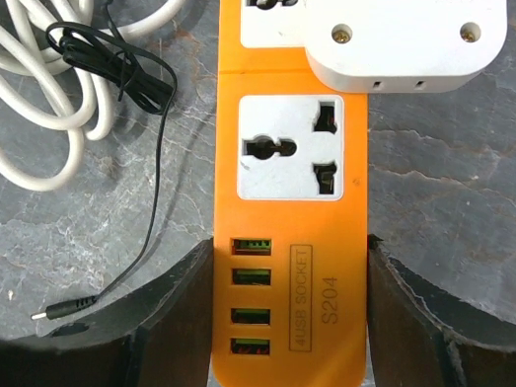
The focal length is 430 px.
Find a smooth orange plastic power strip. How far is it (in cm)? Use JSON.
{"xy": [314, 297], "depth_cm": 13.0}
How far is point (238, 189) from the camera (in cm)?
13.2
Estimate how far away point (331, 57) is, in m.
0.116
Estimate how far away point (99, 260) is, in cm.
24.3
